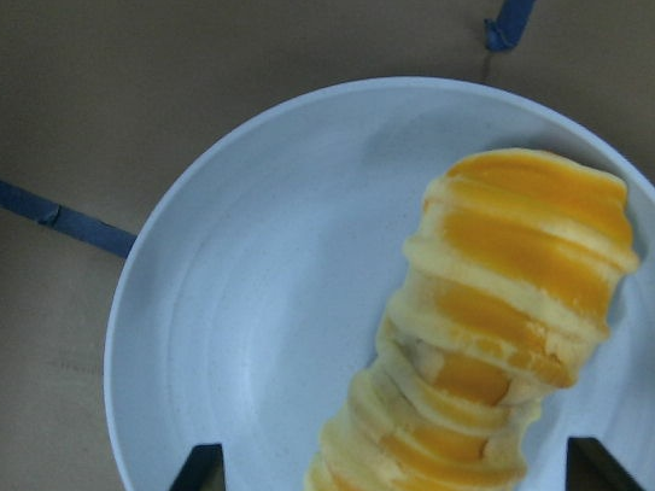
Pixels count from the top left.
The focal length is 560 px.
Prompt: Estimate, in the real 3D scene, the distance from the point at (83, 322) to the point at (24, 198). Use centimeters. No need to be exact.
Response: about 5cm

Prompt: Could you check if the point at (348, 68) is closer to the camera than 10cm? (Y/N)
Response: N

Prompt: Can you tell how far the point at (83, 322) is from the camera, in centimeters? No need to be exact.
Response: about 23cm

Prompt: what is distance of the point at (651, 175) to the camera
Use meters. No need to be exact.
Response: about 0.19m

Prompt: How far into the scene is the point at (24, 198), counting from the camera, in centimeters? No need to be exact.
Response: about 23cm

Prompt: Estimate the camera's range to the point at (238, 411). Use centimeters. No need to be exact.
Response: about 21cm

